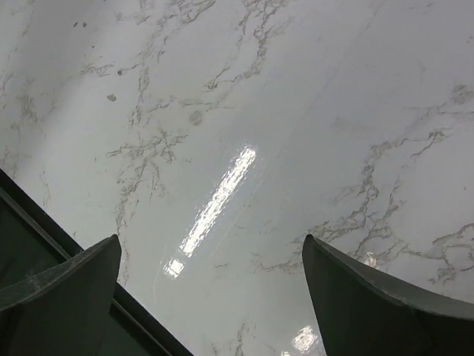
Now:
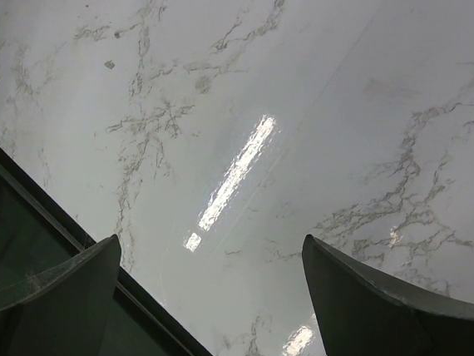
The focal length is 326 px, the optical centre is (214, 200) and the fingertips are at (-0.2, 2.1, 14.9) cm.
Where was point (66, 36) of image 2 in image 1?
[72, 71]
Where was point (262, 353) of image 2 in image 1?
out of view
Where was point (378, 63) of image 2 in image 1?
[342, 105]
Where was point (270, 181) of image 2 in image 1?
[254, 202]
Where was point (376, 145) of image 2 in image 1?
[342, 171]
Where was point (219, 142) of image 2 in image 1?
[210, 167]
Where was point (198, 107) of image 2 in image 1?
[191, 137]
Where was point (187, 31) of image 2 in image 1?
[182, 72]
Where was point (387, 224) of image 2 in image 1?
[354, 238]
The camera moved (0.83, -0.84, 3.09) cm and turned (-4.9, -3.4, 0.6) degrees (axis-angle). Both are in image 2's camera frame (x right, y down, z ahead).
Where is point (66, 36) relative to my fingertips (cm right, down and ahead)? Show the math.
In image 1: (72, 71)
Lens distortion: small
With the camera's turn undone = (72, 71) rotated by (4.9, 3.4, -0.6) degrees = (88, 43)
Parallax in x = 88 − 66 = 22 px
Pixels from centre = 88 − 214 = -126 px
Depth = (focal length × move right − pixels from centre × move ahead) ÷ parallax = (326 × 0.83 − (-126) × 3.09) ÷ 22 = (270.58 − (-389.34)) ÷ 22 = 659.92 ÷ 22 = 30.0 cm
Right of the camera ≈ -13.8 cm
Down from the camera ≈ -15.3 cm
Offset = (right, down, depth) − fingertips = (-13.8, -15.3, 30.0) − (-0.2, 2.1, 14.9) = (-13.6, -17.4, 15.1) cm
Would the fingertips close on that exact spot? no
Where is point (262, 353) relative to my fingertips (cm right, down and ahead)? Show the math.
In image 1: out of view, so can't triangulate
Depth ≈ 24.1 cm
Right of the camera = (x − centre x) × depth ÷ focal length = (262 − 214) × 24.1 ÷ 326 = 3.5 cm
Down from the camera = (y − centre y) × depth ÷ focal length = (353 − 200) × 24.1 ÷ 326 = 11.3 cm
Offset = (right, down, depth) − fingertips = (3.5, 11.3, 24.1) − (-0.2, 2.1, 14.9) = (3.7, 9.2, 9.2) cm
Would the fingertips close on that exact spot? no
